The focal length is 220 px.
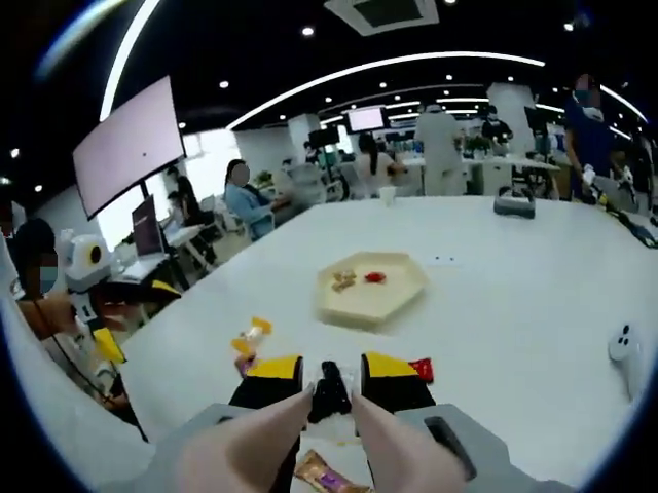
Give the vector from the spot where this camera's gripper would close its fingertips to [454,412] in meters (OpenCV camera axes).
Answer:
(0.028, -0.005, -0.080)

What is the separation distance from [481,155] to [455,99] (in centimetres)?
400.0

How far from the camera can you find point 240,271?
24.82 inches

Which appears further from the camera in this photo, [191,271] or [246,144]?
[246,144]

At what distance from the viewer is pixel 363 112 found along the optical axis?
244.5 centimetres

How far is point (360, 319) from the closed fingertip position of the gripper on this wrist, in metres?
0.225

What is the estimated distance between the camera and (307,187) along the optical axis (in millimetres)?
2540

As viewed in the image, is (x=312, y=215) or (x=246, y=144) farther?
(x=246, y=144)

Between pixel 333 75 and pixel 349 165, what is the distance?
8.259 ft

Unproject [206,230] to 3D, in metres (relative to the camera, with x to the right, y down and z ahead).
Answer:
(-1.441, -0.273, 2.171)

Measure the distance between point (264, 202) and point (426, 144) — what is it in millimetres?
1735

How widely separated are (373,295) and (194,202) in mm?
3340

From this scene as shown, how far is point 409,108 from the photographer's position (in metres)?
4.984

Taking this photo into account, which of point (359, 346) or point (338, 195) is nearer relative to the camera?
point (359, 346)

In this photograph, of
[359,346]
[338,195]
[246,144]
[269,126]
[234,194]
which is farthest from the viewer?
[269,126]

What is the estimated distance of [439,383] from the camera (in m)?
0.204

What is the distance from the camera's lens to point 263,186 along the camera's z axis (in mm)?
3696

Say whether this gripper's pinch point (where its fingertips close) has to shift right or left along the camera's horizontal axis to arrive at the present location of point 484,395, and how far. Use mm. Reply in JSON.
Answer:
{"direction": "right", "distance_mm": 163}

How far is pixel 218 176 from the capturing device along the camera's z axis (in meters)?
4.432

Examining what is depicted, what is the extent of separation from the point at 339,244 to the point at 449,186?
2.022 metres

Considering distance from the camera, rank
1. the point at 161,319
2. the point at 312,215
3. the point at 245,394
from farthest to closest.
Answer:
the point at 312,215 > the point at 161,319 > the point at 245,394

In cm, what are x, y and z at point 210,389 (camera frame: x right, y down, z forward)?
(-19.0, 21.1, 25.0)

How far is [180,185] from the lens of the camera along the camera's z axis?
2732 millimetres

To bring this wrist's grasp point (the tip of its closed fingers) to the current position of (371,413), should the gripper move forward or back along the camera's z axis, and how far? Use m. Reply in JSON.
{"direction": "back", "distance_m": 0.072}

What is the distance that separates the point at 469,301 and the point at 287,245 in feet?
1.913

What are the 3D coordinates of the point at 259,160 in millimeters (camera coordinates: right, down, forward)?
(-1984, -2545, 5282)

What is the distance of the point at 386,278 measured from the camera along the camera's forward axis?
0.422 meters
